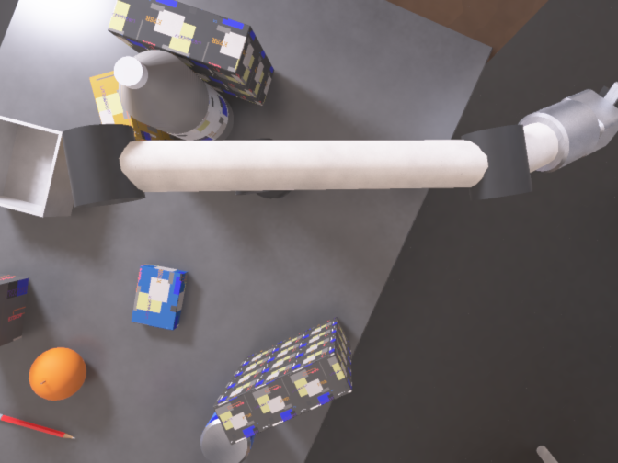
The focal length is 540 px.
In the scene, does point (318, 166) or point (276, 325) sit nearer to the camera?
point (318, 166)

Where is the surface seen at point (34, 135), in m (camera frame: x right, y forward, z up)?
(-0.445, 0.893, 0.156)

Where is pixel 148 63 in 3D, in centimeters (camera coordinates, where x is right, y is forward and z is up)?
(-17.4, 59.3, 18.2)

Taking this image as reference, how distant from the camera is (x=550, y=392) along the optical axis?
4.933ft

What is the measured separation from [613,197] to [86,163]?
1445mm

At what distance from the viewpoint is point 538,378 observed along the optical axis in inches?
59.22

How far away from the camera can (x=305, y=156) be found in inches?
18.64

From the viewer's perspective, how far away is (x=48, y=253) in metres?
0.90

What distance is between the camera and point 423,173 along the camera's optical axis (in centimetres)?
48.6

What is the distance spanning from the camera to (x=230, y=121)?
850mm

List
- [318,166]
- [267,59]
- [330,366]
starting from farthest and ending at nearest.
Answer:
[267,59] → [330,366] → [318,166]

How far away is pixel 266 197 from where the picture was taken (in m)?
0.84

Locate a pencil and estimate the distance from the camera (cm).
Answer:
[31,425], 91.2 cm

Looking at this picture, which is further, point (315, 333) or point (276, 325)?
point (276, 325)

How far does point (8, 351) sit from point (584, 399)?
143.1cm

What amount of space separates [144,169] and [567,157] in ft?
1.32

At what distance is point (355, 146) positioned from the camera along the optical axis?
1.583ft

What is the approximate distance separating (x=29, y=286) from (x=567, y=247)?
4.317 feet
